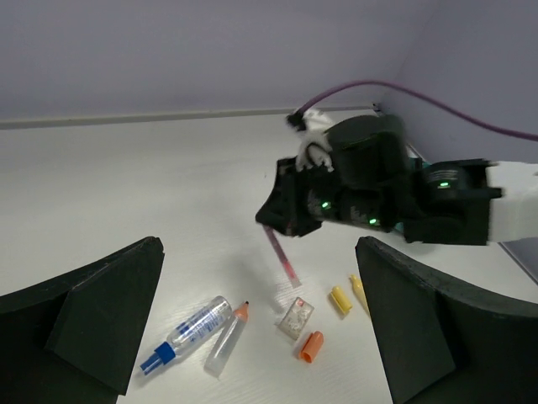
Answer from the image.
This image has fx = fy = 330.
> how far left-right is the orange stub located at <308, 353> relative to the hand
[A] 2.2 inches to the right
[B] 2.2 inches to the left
A
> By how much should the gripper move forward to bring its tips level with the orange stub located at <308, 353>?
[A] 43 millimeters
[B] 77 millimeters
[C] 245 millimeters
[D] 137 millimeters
A
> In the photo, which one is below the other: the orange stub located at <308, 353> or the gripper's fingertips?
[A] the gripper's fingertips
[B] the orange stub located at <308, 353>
B
